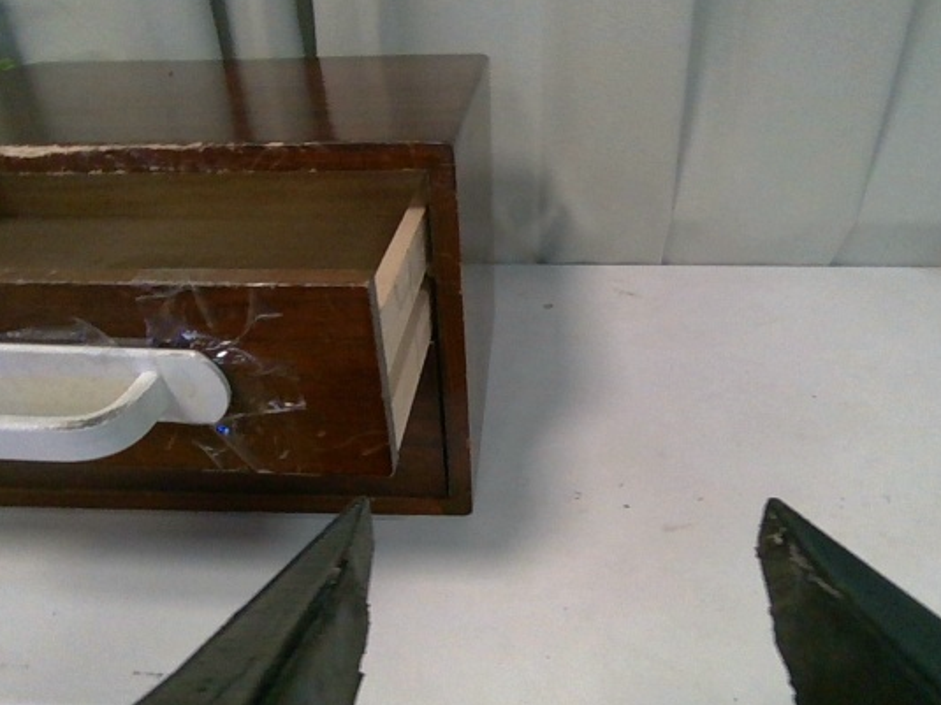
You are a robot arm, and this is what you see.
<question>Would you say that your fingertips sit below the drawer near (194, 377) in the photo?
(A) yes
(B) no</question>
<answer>A</answer>
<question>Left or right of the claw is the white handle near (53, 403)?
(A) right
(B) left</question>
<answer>B</answer>
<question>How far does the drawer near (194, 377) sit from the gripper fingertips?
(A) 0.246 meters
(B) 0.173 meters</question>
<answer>B</answer>
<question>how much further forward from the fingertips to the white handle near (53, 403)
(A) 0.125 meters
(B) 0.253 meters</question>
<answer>A</answer>
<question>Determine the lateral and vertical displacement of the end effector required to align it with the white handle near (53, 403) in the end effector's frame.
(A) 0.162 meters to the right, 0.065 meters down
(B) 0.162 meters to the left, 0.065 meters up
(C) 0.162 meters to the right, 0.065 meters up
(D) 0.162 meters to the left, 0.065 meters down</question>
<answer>D</answer>
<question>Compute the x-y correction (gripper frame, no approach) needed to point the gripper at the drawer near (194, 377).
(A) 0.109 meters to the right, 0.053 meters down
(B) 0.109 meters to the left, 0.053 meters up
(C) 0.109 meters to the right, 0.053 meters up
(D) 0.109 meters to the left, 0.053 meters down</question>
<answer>D</answer>
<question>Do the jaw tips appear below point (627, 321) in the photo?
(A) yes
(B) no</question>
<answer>A</answer>
